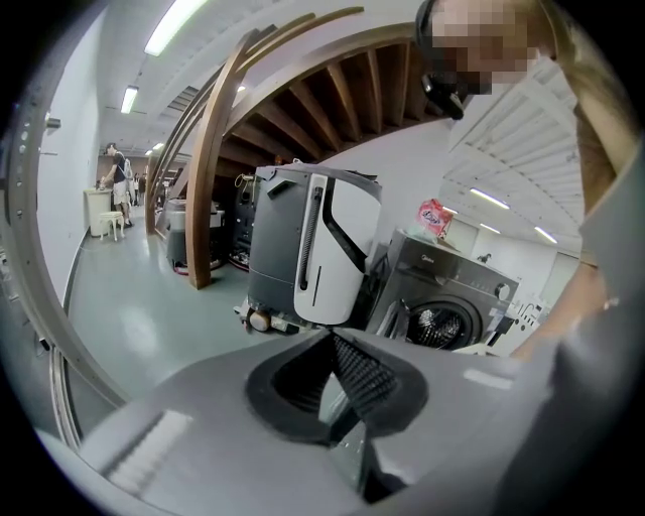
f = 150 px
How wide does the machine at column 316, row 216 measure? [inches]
24.5 in
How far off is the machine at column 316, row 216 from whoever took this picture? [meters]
0.689 m
